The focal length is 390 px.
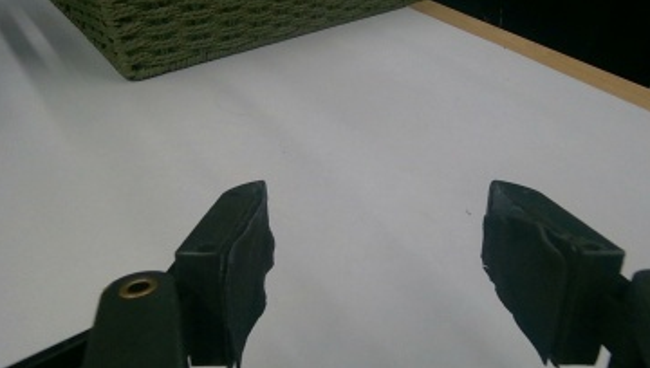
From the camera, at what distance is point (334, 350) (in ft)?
0.535

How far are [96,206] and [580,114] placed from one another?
1.152 feet

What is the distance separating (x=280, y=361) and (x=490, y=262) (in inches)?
4.00

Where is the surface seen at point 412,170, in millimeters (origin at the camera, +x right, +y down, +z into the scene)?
(56, -9, 248)

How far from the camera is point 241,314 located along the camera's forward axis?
7.6 cm

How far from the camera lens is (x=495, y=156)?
264 millimetres

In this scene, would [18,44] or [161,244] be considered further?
[18,44]

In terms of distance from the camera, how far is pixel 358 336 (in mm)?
168

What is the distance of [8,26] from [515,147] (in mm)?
453

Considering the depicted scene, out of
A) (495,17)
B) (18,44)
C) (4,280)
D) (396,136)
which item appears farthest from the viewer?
(495,17)

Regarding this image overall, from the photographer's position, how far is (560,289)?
0.069 metres

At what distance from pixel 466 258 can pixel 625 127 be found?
0.211 m

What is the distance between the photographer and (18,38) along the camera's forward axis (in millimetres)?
354

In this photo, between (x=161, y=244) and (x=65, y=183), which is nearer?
(x=161, y=244)

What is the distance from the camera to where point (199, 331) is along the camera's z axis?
2.79 inches

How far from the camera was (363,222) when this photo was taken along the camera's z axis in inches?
8.45

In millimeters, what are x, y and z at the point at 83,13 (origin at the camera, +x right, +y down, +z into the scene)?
(-201, -143, 334)

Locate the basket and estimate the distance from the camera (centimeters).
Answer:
(232, 13), 33.2 centimeters
